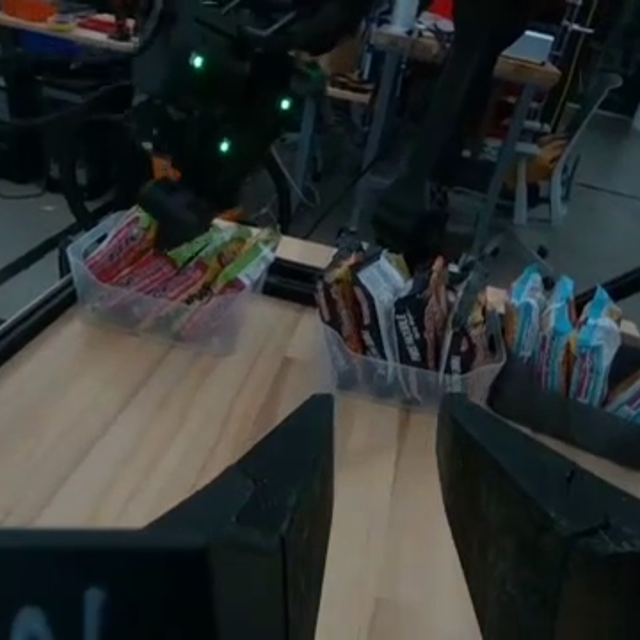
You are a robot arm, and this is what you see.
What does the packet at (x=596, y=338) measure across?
0.042 m

